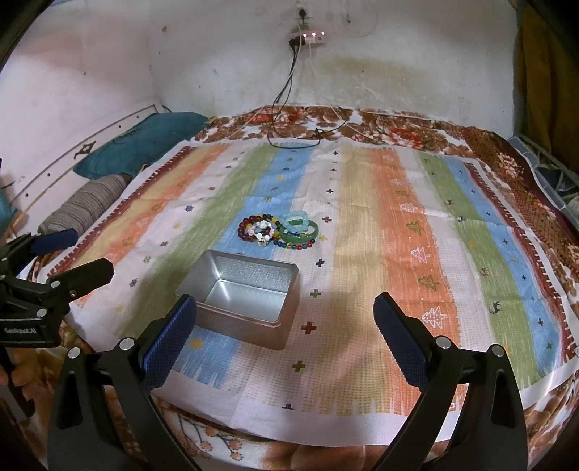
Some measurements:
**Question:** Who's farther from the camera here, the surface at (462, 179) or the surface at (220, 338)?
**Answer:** surface at (462, 179)

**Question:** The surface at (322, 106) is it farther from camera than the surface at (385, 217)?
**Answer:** yes

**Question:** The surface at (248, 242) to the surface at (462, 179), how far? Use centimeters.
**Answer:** 69.3

